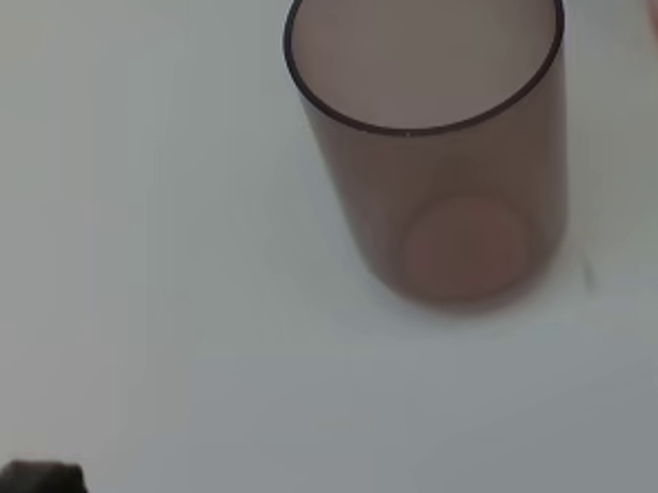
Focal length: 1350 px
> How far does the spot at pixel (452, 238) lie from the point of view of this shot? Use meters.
0.368 m
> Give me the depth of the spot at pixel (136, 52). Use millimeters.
481 mm
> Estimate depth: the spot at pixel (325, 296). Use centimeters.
42.0 cm
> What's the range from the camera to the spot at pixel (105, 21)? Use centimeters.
49.0 cm
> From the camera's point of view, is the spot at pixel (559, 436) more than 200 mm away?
yes
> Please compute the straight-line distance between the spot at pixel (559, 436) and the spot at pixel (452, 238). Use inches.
2.6 in
